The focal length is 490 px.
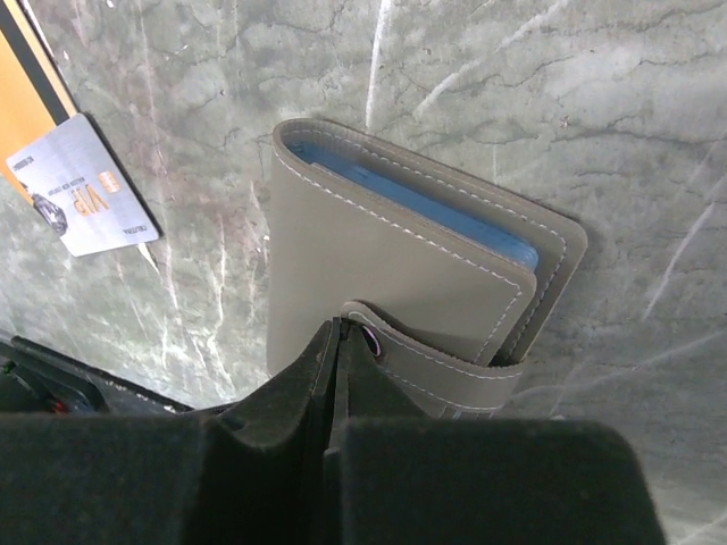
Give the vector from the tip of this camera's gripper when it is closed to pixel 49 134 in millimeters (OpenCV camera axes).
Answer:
(-106, -67, 25)

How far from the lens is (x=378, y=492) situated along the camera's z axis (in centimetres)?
3.0

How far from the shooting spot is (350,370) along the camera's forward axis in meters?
0.101

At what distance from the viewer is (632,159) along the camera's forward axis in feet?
0.291

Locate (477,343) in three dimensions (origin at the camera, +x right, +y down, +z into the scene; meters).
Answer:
(0.028, 0.017, 0.120)

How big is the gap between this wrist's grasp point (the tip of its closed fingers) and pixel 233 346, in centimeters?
7.1

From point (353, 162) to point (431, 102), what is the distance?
2.7cm

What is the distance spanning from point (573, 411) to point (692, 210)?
0.213ft

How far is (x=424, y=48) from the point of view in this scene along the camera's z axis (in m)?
0.095

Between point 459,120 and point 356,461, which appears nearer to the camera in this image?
point 356,461

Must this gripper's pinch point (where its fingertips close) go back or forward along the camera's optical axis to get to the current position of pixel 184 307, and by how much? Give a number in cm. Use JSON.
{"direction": "forward", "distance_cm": 5.2}

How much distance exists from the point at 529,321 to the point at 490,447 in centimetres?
9.2

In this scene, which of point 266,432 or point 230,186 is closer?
point 266,432

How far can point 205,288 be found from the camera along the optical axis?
0.608 ft

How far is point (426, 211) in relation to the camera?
11.7cm

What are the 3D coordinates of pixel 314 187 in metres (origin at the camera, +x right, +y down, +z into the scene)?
(-0.013, -0.022, 0.126)

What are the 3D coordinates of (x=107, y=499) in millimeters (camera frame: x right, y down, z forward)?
(-16, 14, 30)

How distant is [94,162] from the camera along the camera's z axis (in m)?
0.171

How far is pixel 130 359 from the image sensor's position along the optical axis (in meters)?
0.265

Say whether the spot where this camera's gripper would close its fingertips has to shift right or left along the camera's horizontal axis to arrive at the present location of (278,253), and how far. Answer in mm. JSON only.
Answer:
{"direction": "left", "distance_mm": 19}

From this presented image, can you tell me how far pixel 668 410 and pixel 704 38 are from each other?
0.083 m

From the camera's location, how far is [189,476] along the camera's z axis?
3.1cm

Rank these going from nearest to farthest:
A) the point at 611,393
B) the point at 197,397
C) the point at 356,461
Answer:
1. the point at 356,461
2. the point at 611,393
3. the point at 197,397

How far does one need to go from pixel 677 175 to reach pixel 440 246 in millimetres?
48

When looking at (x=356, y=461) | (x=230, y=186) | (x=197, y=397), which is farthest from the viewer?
(x=197, y=397)

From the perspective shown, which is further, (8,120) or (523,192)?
(8,120)

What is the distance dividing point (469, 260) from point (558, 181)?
25 mm
